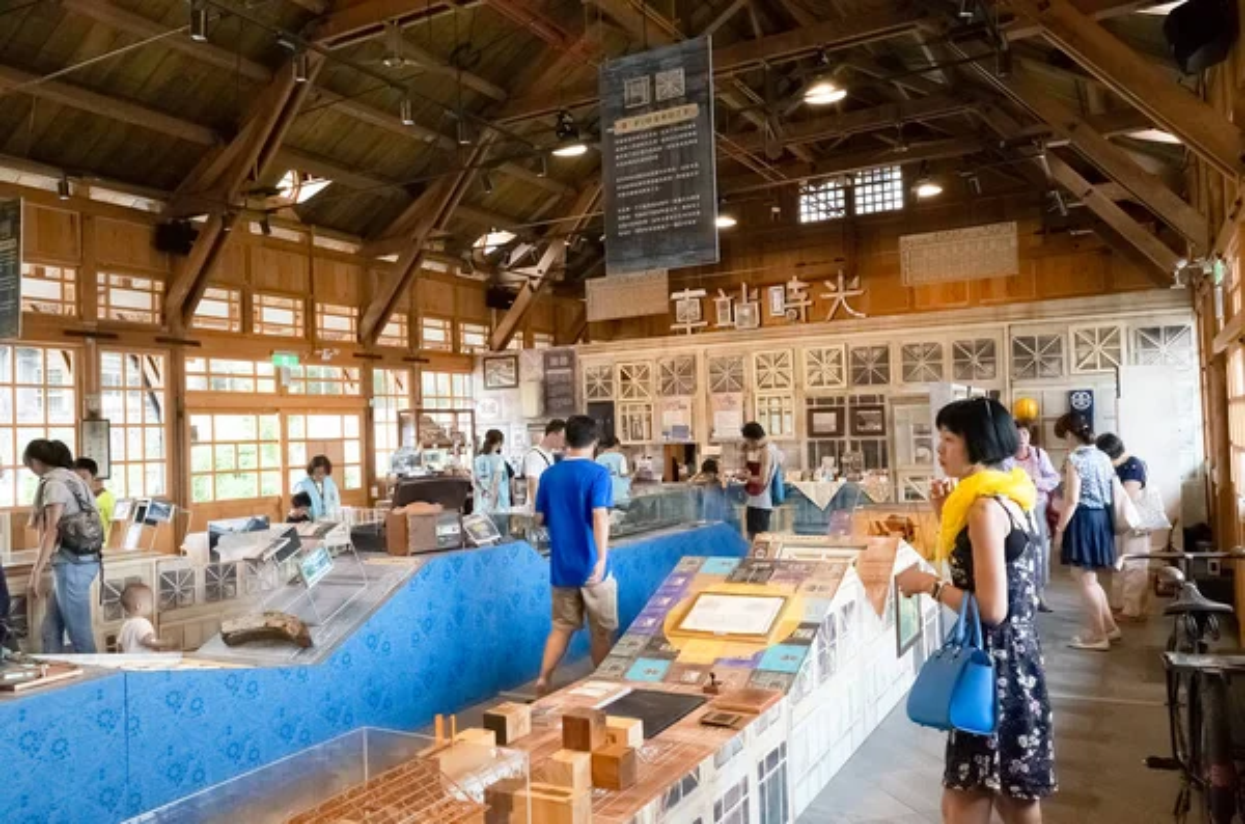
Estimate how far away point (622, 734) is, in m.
2.428
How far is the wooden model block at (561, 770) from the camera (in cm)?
210.4
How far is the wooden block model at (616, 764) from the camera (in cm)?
230.1
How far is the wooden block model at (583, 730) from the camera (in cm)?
235.2
